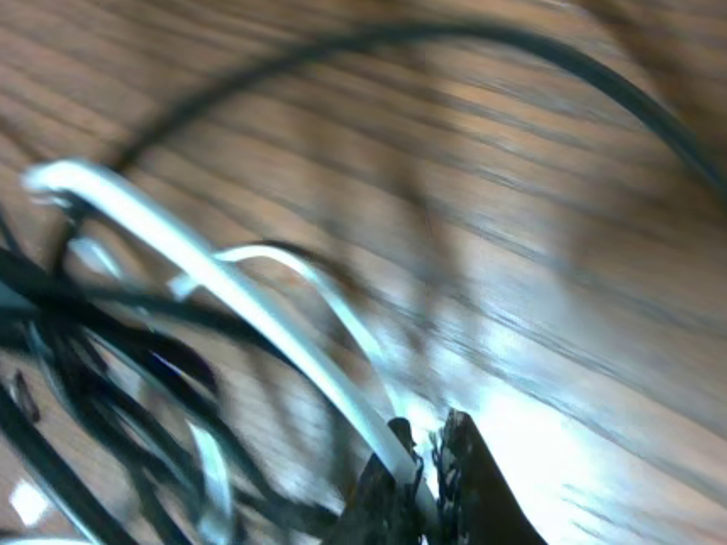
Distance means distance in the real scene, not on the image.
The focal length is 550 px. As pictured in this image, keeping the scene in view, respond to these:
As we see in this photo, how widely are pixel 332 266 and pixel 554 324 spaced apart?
64mm

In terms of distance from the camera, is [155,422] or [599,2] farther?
[155,422]

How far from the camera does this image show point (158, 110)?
178mm

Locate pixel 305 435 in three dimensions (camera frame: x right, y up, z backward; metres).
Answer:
(-0.018, -0.051, -0.175)

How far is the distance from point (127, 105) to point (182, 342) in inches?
3.10

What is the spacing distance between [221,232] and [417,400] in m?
0.079

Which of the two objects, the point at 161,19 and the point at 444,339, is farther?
the point at 161,19

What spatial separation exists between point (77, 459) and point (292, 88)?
17.0 centimetres

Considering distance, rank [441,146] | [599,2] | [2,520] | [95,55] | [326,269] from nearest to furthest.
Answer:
1. [599,2]
2. [441,146]
3. [326,269]
4. [95,55]
5. [2,520]

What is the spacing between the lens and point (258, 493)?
187mm

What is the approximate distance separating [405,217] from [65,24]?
0.135m

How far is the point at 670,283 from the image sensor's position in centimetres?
12.0

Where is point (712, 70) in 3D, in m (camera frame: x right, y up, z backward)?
(0.074, 0.043, -0.109)

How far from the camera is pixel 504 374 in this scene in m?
0.142

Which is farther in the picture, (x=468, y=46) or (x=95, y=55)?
(x=95, y=55)

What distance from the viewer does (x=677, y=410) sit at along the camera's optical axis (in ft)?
0.405

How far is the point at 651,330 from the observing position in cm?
12.3

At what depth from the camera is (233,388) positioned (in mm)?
185

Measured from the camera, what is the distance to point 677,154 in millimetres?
115

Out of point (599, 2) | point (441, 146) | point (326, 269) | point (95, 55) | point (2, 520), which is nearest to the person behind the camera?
point (599, 2)

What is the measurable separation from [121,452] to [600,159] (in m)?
0.192

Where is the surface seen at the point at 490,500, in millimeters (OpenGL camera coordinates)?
(15, -27, -64)

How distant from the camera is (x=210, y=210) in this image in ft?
0.577
